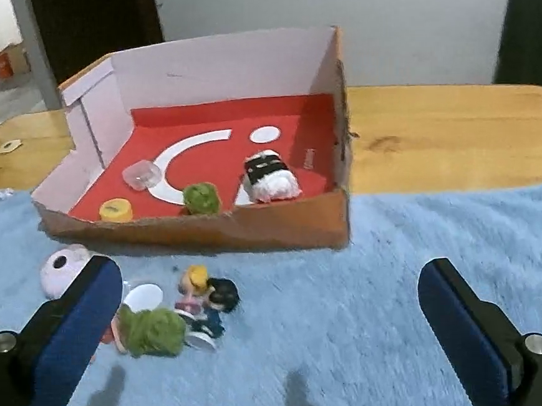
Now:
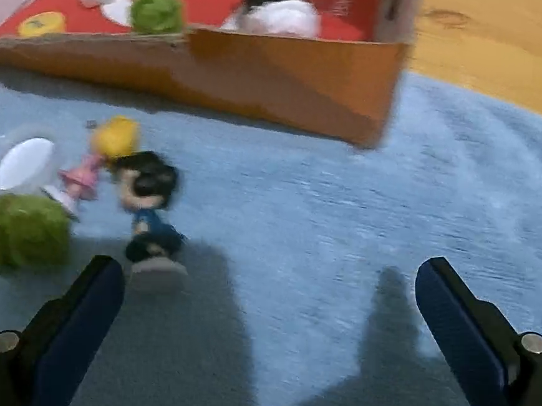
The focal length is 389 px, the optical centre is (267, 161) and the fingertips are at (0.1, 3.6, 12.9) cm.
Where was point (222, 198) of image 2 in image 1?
[267, 293]
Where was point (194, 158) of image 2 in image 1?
[246, 276]
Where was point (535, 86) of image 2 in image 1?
[453, 169]
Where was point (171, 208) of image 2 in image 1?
[240, 304]
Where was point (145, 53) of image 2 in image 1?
[201, 224]
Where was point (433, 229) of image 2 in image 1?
[390, 280]
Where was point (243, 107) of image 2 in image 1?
[265, 242]
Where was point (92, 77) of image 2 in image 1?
[162, 240]
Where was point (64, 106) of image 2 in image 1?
[149, 260]
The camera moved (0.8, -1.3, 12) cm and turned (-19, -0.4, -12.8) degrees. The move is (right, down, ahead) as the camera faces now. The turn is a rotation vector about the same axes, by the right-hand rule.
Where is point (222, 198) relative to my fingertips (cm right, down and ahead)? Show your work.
Match in image 1: (267, 293)
Lens distortion: too large to triangulate
Estimated depth ≈ 14.5 cm
Right of the camera = (x - centre x) × depth / focal length = (222 - 267) × 14.5 / 389 = -1.7 cm
Down from the camera = (y - centre y) × depth / focal length = (198 - 161) × 14.5 / 389 = 1.4 cm
Offset = (right, down, depth) - fingertips = (-1.7, 1.4, 14.5) - (0.1, 3.6, 12.9) = (-1.8, -2.2, 1.6) cm
Between the fingers? no
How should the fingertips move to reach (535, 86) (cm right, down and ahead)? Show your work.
Match in image 1: (453, 169)
Lens distortion: too large to triangulate
Estimated depth ≈ 19.9 cm
Right of the camera ≈ 16.9 cm
Down from the camera ≈ -4.7 cm
Offset = (right, down, depth) - fingertips = (16.9, -4.7, 19.9) - (0.1, 3.6, 12.9) = (16.8, -8.3, 7.0) cm
Between the fingers? no
